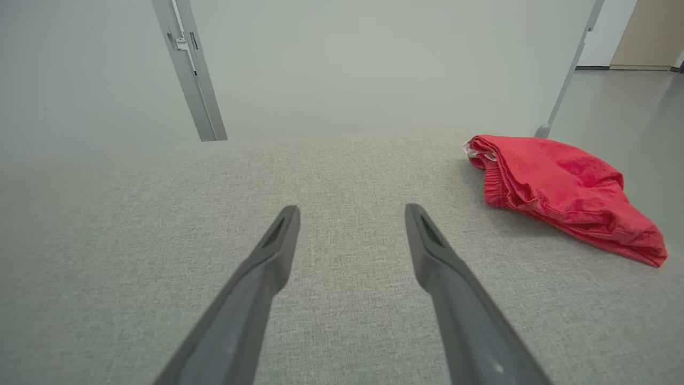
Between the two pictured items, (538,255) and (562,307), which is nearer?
(562,307)

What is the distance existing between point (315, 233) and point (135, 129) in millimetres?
708

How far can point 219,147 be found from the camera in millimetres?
395

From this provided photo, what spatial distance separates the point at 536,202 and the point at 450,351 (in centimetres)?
19.4

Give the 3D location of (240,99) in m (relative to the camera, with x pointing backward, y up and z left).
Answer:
(-0.662, 0.234, 0.251)

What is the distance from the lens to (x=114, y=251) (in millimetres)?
223

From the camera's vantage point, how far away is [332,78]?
2.144 feet

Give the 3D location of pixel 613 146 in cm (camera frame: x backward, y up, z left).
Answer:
(-152.6, 28.1, -166.9)

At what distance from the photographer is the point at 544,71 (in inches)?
27.77

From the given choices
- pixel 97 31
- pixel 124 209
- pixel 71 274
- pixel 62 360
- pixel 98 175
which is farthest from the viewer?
pixel 97 31

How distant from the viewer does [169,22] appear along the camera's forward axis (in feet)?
1.821

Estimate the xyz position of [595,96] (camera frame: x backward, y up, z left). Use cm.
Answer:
(-221.7, 84.7, -226.5)

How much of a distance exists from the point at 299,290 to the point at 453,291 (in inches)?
5.61

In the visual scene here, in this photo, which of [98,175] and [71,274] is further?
[98,175]

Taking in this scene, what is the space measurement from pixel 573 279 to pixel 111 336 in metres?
0.335

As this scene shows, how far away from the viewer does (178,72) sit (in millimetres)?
614

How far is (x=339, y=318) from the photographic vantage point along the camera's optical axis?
0.579ft

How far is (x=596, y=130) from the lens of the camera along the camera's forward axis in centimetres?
168.8

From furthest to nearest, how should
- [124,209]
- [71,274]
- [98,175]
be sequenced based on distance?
1. [98,175]
2. [124,209]
3. [71,274]

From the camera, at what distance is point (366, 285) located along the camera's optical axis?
0.638ft

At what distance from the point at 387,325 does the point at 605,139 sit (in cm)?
222.0

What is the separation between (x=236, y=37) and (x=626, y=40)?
12.838ft

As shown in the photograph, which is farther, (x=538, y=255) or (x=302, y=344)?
(x=538, y=255)
